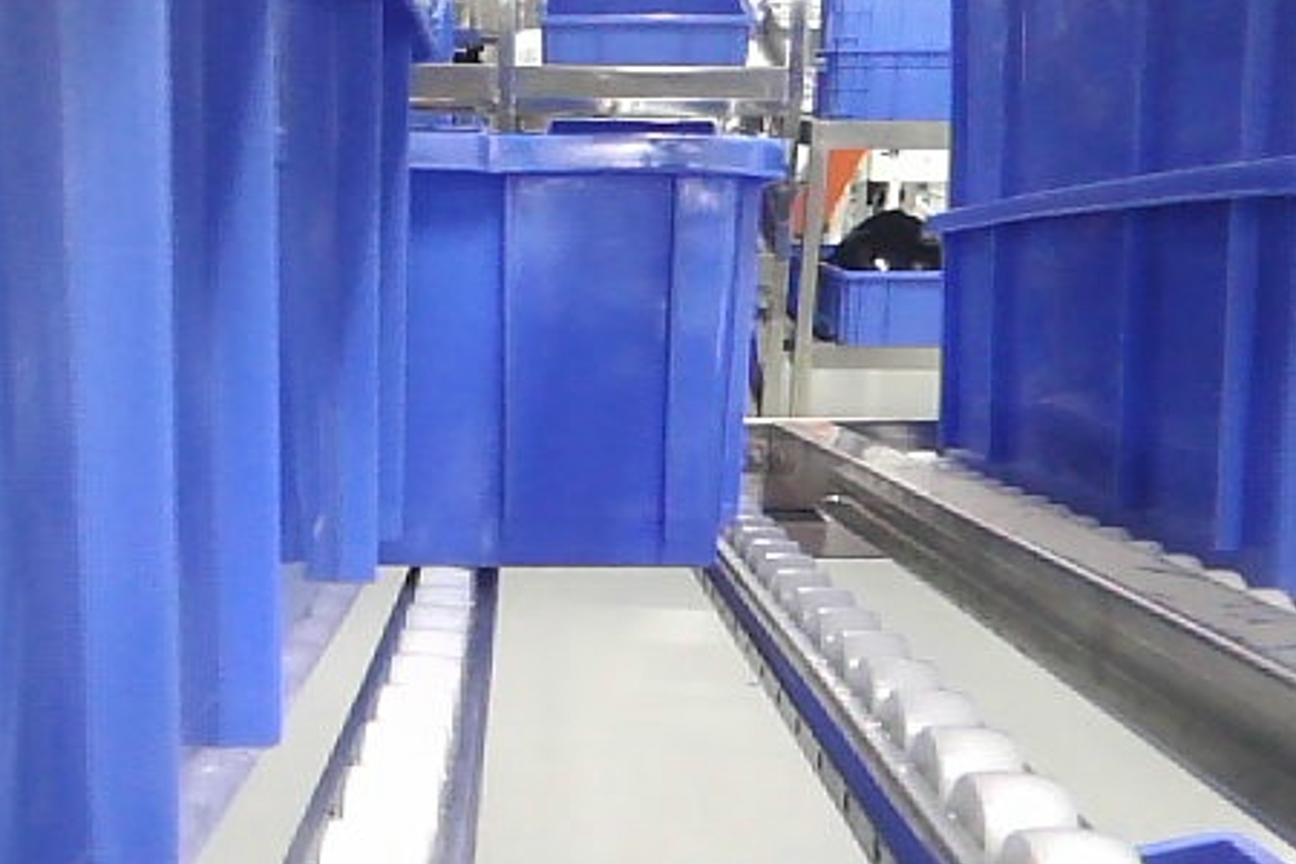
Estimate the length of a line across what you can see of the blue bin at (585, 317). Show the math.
True size ≈ 17.5 cm
Edge pixels: (567, 564), (599, 139)
Apparent size = √((599 - 567)² + (564 - 139)²) = 426 px
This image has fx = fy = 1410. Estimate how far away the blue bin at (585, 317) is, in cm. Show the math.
Distance = focal length · true size / apparent size = 1410 · 17.5 / 426 = 57.9 cm
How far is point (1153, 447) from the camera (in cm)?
64.5
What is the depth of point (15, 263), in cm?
17.9
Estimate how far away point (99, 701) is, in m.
0.21
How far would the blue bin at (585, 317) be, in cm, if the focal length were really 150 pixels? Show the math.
Distance = focal length · true size / apparent size = 150 · 17.5 / 426 = 6.2 cm
